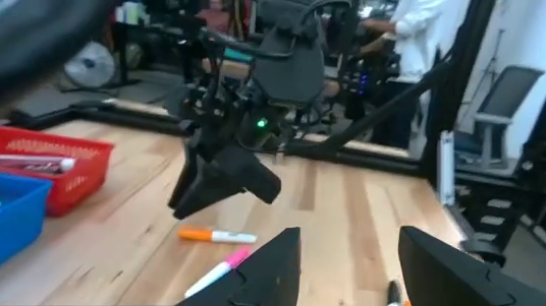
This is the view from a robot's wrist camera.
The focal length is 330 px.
Would the red basket near (77,183) have to move leftward in the picture to reach its centre? Answer in JSON.
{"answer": "no"}

Moving sideways at a steady speed, the blue basket near (20,191) would exit the picture slowest by heading which way, left or right? Answer in JSON.
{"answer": "right"}

To centre the blue basket near (20,191) in the next shot, should the wrist yaw right or left? Answer in JSON.
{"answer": "left"}

